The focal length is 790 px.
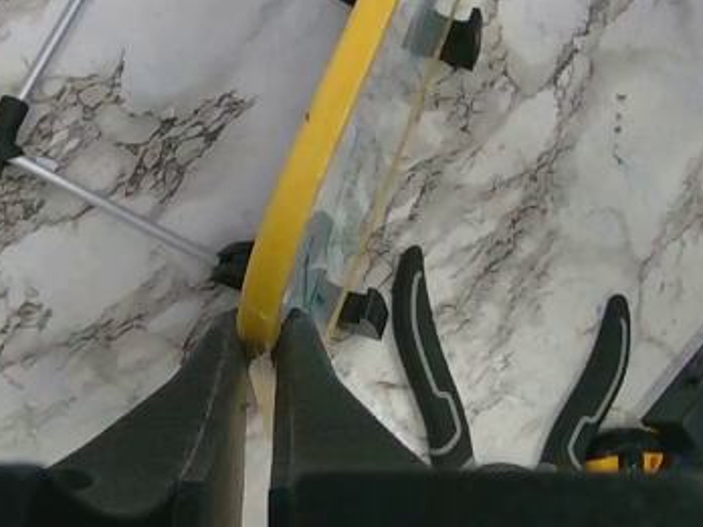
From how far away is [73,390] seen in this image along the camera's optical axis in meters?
0.287

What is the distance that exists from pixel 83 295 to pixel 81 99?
0.255 feet

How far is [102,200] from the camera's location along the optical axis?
0.301 m

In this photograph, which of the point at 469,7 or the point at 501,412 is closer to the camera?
the point at 501,412

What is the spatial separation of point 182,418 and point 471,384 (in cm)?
27.8

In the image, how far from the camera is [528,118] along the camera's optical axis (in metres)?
0.397

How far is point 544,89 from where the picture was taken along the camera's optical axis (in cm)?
40.5

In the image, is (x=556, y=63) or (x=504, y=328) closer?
(x=504, y=328)

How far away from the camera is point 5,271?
0.283 m

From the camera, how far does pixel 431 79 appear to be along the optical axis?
1.237ft

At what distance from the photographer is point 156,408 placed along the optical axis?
0.097 meters

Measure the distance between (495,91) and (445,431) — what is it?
0.167m

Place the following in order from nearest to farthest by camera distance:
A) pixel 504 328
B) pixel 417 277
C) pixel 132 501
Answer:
pixel 132 501
pixel 417 277
pixel 504 328

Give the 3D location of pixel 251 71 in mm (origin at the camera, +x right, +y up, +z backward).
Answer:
(-43, 83, -336)

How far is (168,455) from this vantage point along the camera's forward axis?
0.269ft

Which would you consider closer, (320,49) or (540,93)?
(320,49)

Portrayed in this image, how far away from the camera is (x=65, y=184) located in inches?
11.70

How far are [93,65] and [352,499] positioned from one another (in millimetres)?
306

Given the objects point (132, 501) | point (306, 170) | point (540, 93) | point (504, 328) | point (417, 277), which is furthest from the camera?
point (540, 93)

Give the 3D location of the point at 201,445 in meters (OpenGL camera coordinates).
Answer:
(-0.016, -0.020, -0.086)

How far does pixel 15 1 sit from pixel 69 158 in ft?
0.220

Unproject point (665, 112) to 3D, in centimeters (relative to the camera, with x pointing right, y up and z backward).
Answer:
(17.1, 8.3, -43.7)

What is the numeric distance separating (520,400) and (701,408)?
8.7 centimetres
